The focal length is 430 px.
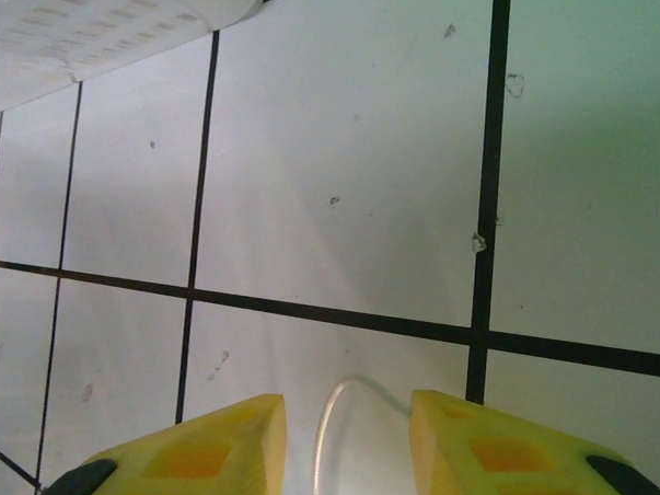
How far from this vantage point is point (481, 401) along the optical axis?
0.302 ft

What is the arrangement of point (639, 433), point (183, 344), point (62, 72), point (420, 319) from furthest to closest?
point (62, 72) → point (183, 344) → point (420, 319) → point (639, 433)

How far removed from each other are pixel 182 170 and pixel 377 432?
0.371 ft

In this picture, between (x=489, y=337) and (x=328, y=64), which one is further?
(x=328, y=64)

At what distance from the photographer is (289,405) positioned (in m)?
0.12

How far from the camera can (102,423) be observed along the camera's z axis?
0.18 meters

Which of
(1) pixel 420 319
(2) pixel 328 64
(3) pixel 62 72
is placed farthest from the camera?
(3) pixel 62 72

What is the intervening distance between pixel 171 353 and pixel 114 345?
38 millimetres

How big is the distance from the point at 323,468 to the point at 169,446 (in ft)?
0.19

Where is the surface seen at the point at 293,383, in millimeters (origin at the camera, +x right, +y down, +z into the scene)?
(-10, 38, 121)

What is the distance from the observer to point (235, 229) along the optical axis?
0.14 m

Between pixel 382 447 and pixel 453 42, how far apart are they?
0.326 ft

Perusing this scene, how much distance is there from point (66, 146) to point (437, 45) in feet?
0.63

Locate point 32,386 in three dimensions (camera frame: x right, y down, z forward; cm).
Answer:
(-14.9, 6.9, 21.5)

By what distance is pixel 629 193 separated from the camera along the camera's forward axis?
8.0 cm

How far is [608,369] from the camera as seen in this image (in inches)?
3.13

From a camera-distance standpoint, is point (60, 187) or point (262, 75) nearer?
point (262, 75)

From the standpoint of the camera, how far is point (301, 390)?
4.71 inches

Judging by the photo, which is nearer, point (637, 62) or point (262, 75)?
point (637, 62)

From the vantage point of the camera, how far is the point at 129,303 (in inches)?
6.76

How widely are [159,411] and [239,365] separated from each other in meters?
0.04

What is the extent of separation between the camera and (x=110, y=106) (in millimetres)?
195

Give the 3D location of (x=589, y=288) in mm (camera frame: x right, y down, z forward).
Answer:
(50, 8, 82)
